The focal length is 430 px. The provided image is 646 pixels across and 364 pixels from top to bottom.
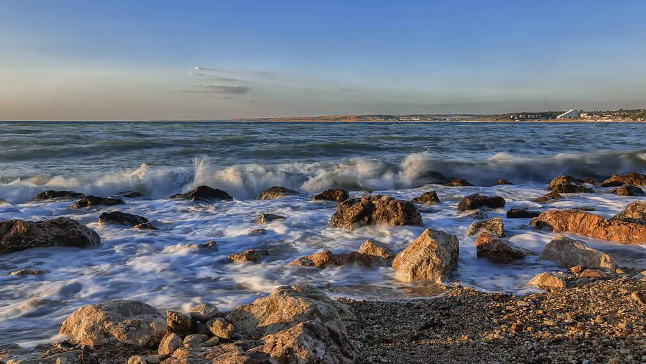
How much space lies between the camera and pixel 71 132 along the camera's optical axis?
91.2ft

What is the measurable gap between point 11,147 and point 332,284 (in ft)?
66.5

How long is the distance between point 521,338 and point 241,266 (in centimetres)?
300

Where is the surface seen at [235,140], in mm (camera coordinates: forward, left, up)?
(24790, 4961, 2341)

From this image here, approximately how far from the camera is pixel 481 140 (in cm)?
2687

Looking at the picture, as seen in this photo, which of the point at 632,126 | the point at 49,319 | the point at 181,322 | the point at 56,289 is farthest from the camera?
the point at 632,126

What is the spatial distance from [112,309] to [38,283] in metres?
1.82

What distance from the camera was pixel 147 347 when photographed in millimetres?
2646

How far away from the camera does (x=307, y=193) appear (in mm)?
10813

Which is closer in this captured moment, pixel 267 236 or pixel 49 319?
pixel 49 319

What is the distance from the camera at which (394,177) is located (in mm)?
13406

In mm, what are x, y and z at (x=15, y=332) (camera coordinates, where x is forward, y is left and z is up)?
(3110, 2184, -1069)

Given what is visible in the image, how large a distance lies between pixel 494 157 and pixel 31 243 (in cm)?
1530

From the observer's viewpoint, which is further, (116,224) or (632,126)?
(632,126)

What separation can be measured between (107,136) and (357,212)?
23.9 m

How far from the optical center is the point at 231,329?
257cm

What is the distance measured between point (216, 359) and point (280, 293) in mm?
960

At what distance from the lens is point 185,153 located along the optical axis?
19.0 m

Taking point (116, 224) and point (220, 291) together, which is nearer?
point (220, 291)

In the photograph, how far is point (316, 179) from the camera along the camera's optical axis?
1302 centimetres

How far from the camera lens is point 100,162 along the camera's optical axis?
16308 millimetres

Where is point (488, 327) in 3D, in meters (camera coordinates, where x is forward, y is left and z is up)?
(2.82, -1.11, -0.97)

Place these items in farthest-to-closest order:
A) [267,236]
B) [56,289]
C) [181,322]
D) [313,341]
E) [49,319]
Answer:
[267,236], [56,289], [49,319], [181,322], [313,341]
